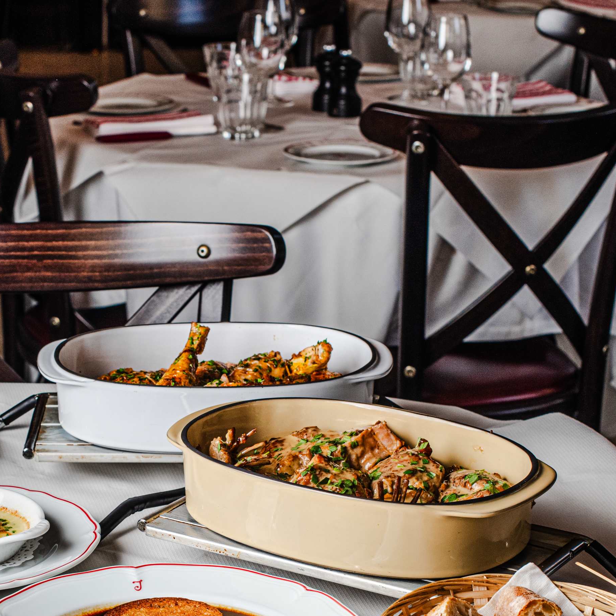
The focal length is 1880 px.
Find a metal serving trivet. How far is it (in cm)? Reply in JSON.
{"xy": [534, 553], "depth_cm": 132.8}
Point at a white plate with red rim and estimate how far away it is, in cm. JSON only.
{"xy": [190, 582], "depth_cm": 130.1}
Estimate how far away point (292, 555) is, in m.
1.316
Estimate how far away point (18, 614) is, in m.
1.239
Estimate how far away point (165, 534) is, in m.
1.369
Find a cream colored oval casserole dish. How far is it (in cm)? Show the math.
Location: (349, 514)
Opposite edges: (187, 471), (528, 518)
Span in pixels = sqrt((528 - 187)**2 + (518 - 471)**2) = 344 px
Real span ~ 23.8 cm
Distance = focal length * real span / span in pixels = 1880 * 23.8 / 344 = 130.1 cm
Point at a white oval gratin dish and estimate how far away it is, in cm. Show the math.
Location: (174, 403)
Opposite edges: (47, 379), (389, 353)
Span in pixels = sqrt((389 - 47)**2 + (379 - 353)**2) = 343 px
Real span ~ 29.0 cm
Distance = focal length * real span / span in pixels = 1880 * 29.0 / 343 = 159.0 cm
